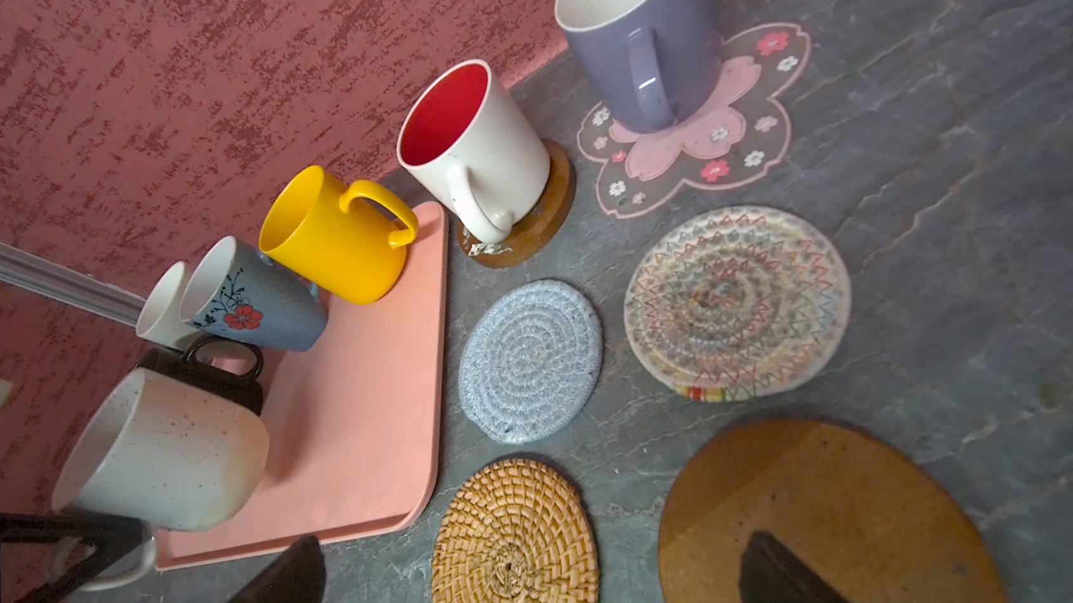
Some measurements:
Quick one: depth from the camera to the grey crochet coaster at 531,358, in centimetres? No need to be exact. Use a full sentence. Measured from the camera, the grey crochet coaster at 531,358 is 28 centimetres away.
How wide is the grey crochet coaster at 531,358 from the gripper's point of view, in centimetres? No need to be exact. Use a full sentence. The estimated width of the grey crochet coaster at 531,358 is 10 centimetres.
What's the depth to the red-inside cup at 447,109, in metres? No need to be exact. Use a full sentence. Relative to the camera, the red-inside cup at 447,109 sits at a depth of 0.32 metres.
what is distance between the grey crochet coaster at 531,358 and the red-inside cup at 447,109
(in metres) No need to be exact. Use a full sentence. As the crow flies, the grey crochet coaster at 531,358 to the red-inside cup at 447,109 is 0.19 metres.
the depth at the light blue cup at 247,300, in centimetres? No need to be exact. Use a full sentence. The estimated depth of the light blue cup at 247,300 from the camera is 37 centimetres.
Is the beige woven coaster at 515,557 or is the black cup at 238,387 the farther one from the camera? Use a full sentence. Comparing the black cup at 238,387 and the beige woven coaster at 515,557, the more distant object is the black cup.
